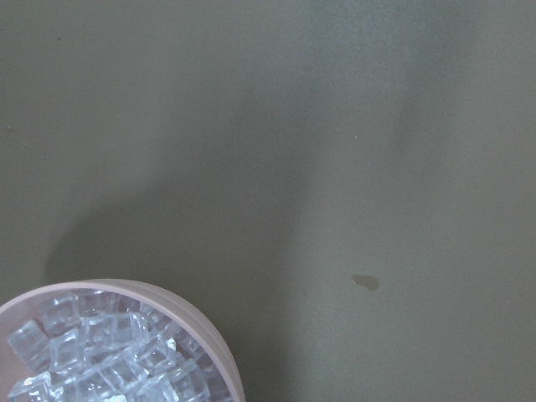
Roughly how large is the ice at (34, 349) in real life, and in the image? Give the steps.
True size ≈ 3.4 cm
Edges: (18, 328), (47, 366)
Size in pixels = √((47 − 18)² + (366 − 328)²) = 48 px
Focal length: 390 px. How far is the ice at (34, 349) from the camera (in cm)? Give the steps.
Distance from the camera = focal length × true size / size in pixels = 390 × 3.4 / 48 = 27.6 cm
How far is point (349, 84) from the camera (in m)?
0.31
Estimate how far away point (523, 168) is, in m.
0.30
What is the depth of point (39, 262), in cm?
34.3
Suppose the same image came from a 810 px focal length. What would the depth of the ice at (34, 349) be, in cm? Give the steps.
Distance from the camera = focal length × true size / size in pixels = 810 × 3.4 / 48 = 57.4 cm
